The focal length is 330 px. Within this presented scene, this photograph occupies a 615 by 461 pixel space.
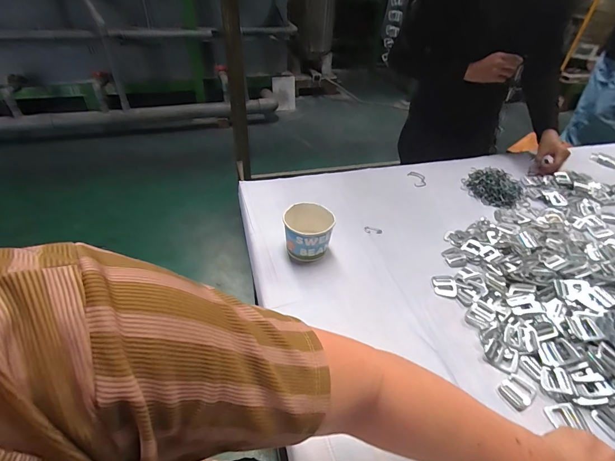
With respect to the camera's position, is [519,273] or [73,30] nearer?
[519,273]

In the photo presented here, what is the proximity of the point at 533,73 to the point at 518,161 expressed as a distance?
376 mm

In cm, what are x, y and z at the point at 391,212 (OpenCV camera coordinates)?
(18.9, -4.1, 74.3)

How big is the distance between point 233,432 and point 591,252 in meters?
0.728

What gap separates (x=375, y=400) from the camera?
25.8 cm

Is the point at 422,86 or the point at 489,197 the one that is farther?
the point at 422,86

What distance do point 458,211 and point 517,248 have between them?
0.164 m

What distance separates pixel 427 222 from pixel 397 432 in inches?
20.88

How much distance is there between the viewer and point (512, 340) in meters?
0.489

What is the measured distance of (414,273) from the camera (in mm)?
605

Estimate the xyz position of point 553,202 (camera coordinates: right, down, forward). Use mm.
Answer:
(575, -65, 772)

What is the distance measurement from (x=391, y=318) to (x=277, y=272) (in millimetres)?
212

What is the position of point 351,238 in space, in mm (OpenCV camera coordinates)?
(90, 16, 672)

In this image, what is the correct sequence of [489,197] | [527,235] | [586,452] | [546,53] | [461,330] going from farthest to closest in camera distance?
[546,53]
[489,197]
[527,235]
[461,330]
[586,452]

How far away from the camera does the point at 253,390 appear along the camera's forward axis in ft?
0.617

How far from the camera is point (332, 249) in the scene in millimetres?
635

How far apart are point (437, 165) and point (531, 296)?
47.7 cm

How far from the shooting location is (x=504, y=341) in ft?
1.606

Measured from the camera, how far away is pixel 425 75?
1090 millimetres

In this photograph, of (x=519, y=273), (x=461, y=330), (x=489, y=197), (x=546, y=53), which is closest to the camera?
(x=461, y=330)

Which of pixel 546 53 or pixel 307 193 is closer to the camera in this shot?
pixel 307 193

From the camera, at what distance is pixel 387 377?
26.3 cm

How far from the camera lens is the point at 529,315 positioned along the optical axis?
0.509 m
